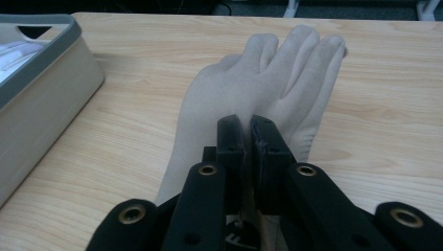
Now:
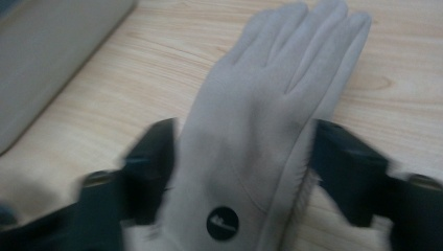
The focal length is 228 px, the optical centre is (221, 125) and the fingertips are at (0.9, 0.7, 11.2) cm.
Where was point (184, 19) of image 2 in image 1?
[146, 95]
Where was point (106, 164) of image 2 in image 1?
[87, 229]
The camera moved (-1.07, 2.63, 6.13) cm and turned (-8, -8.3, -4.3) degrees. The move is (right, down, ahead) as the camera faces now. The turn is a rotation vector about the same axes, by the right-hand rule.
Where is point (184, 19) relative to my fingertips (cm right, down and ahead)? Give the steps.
In image 1: (146, 95)
Lens distortion: small
With the camera's turn undone = (146, 95) rotated by (8, 8.3, 4.3) degrees = (183, 59)
Shift in y = 59 − 19 = 40 px
Pixels from centre = 59 − 125 = -66 px
Depth = (focal length × move down − pixels from centre × move ahead) / shift = (228 × 2.63 − (-66) × 6.13) / 40 = (599.64 − (-404.58)) / 40 = 1004.22 / 40 = 25.1 cm
Right of the camera = (x − centre x) × depth / focal length = (184 − 221) × 25.1 / 228 = -4.1 cm
Down from the camera = (y − centre y) × depth / focal length = (19 − 125) × 25.1 / 228 = -11.7 cm
From the fingertips = (right, down, depth) − fingertips = (-4.1, -11.7, 25.1) − (0.9, 0.7, 11.2) = (-5.0, -12.4, 13.9) cm
If I closed now, would that point be between the fingertips? no
